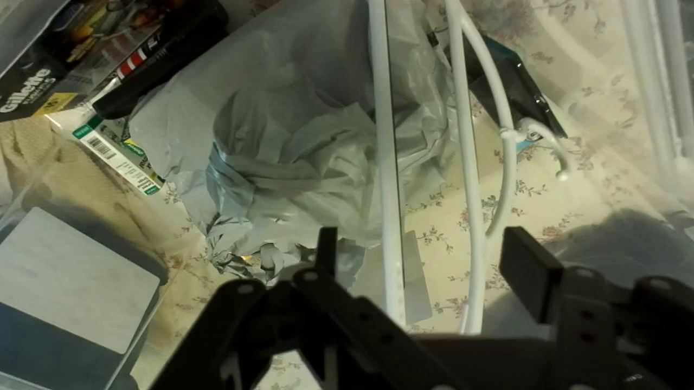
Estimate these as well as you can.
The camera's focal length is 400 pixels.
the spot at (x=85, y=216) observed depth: 47.9 cm
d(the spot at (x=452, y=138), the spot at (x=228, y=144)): 20.3 cm
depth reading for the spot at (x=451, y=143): 34.9 cm
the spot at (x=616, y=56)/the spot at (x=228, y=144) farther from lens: the spot at (x=616, y=56)
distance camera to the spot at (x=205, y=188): 37.9 cm
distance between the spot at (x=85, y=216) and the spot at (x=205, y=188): 20.8 cm
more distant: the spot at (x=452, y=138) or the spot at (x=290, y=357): the spot at (x=290, y=357)
